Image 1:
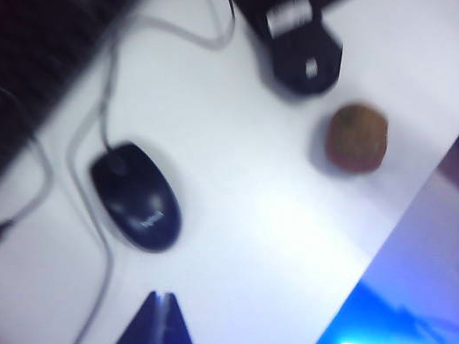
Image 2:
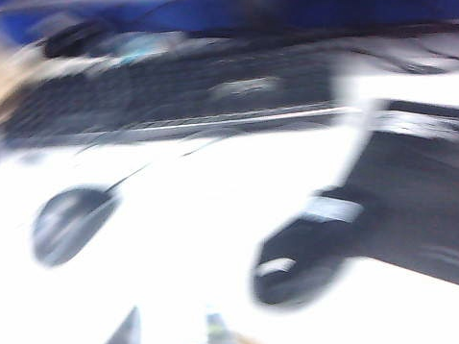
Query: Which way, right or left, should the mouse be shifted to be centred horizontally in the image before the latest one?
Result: right
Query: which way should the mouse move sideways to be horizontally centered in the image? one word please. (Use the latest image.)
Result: right
